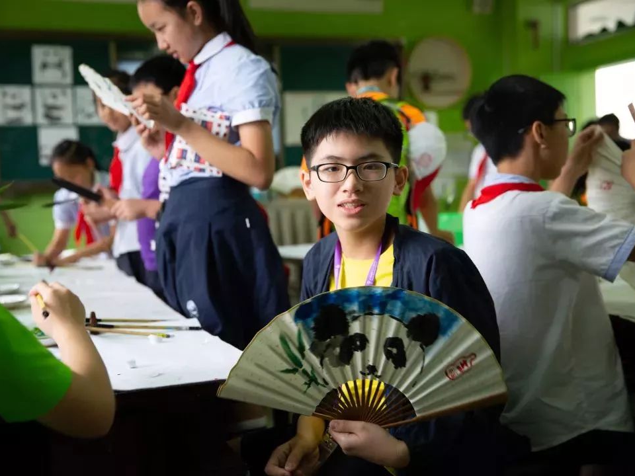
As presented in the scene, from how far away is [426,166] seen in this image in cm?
277

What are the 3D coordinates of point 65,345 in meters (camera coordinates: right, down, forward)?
(-0.35, 0.15, 0.97)

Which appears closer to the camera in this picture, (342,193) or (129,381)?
(129,381)

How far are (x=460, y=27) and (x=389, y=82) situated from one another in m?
4.40

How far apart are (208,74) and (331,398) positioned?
1.13 m

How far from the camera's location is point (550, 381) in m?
1.53

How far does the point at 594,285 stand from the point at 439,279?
21.8 inches

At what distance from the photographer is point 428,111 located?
6777mm

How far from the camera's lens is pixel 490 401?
102 cm

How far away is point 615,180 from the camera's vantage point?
194 cm

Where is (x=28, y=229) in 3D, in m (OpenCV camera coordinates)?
(-2.31, -0.07, 5.61)

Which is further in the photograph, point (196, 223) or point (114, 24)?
point (114, 24)

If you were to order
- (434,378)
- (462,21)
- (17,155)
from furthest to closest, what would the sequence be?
(462,21) > (17,155) > (434,378)

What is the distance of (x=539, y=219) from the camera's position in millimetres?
1515

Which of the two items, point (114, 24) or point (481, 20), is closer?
point (114, 24)

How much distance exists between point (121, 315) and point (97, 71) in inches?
170

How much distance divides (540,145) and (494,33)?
5806 millimetres

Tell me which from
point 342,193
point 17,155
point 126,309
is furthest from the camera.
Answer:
point 17,155

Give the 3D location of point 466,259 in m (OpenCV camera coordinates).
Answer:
(0.27, 0.04, 1.27)

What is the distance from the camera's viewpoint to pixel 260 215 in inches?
75.6

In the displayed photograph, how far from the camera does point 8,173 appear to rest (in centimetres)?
550

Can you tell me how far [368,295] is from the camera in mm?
963

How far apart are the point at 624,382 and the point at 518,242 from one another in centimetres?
42
